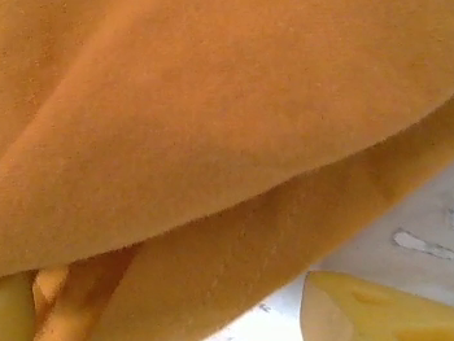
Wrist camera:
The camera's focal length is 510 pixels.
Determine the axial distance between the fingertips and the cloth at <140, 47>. 0.6 centimeters
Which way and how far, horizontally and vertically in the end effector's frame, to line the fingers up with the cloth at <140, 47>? 0.4 centimeters to the left; 4.6 centimeters up
